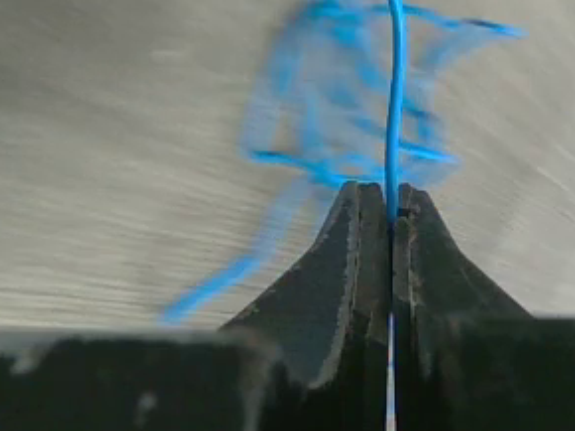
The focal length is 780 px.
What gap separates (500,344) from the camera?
34 mm

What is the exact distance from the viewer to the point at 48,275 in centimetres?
17.6

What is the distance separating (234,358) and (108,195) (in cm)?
14.5

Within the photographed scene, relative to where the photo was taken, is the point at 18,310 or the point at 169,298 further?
the point at 169,298

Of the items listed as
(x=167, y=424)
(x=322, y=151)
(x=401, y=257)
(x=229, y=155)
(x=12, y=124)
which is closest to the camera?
(x=167, y=424)

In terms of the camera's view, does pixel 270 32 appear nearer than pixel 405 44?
Yes

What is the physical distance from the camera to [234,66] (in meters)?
0.184

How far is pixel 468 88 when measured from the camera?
0.885ft

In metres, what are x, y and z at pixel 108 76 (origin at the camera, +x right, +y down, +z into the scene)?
(-0.036, -0.028, 0.161)

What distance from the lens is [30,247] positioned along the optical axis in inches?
6.64

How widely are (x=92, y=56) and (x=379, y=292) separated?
88mm

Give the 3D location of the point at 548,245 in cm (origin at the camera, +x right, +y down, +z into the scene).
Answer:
(14.0, 1.7, 41.0)

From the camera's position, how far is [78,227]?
17.5cm

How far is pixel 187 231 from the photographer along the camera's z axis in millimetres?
200

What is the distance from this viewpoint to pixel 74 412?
0.115ft

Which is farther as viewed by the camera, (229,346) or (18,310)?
(18,310)

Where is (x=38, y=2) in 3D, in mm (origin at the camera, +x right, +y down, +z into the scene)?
(-44, -38, 142)

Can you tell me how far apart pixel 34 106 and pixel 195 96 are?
0.038m

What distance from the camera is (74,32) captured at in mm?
150

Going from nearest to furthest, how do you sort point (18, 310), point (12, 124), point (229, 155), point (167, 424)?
1. point (167, 424)
2. point (12, 124)
3. point (18, 310)
4. point (229, 155)

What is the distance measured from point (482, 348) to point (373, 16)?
187 millimetres

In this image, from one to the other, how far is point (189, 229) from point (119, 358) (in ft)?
0.541

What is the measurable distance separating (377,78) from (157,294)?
3.38 inches
